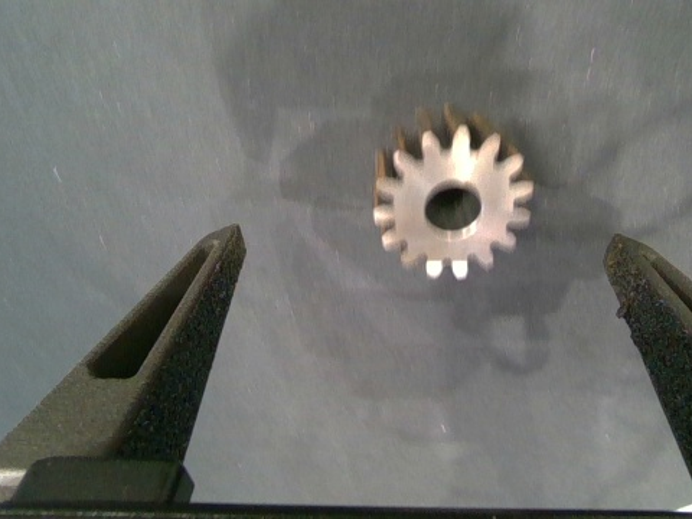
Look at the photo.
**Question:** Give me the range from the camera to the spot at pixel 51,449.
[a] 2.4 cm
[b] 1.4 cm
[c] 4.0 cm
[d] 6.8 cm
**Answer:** d

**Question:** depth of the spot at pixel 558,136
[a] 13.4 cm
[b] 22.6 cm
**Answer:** a

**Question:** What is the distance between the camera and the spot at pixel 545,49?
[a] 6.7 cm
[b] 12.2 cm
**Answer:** b

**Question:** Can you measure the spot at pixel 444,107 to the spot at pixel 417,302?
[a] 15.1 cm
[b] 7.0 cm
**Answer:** b

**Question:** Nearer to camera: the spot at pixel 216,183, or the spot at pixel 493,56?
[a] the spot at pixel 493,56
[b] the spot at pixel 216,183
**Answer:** a

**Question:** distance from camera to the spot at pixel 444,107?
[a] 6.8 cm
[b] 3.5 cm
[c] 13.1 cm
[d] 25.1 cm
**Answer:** c

